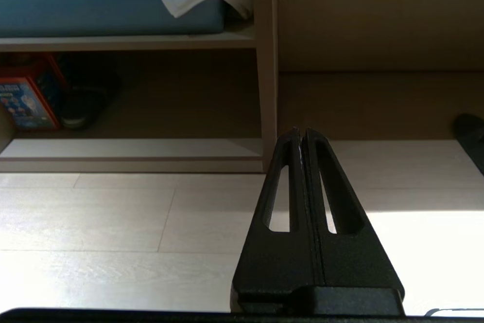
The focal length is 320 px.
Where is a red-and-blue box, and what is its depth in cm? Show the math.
Location: (23, 86)
Endpoints: (18, 65), (30, 130)
Apparent size = √((30 − 18)² + (130 − 65)²) = 66 px
Real size ≈ 19.9 cm
Depth = focal length × real size / apparent size = 320 × 19.9 / 66 = 96.5 cm
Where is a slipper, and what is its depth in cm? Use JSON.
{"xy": [478, 137], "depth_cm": 97.4}
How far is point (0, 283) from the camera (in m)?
0.755
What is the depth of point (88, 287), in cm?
74.3
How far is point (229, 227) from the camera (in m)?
0.838
